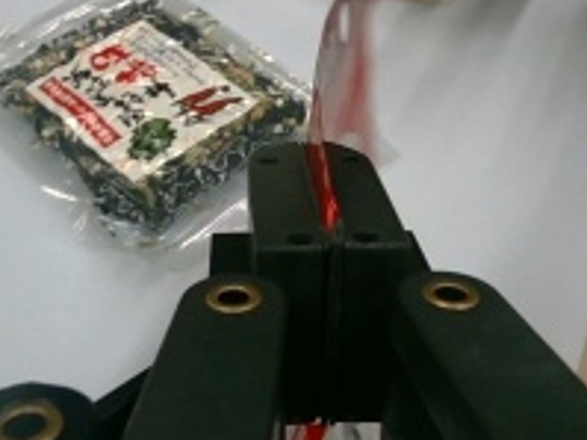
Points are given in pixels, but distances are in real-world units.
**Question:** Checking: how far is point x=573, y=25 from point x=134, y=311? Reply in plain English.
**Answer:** Around 37.5 centimetres.

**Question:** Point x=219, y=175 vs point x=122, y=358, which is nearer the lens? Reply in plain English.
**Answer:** That would be point x=122, y=358.

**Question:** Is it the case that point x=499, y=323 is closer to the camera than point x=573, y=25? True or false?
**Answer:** True

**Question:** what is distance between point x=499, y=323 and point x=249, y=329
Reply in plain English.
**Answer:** About 2.8 centimetres apart.

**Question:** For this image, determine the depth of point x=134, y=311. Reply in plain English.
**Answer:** About 33.0 centimetres.

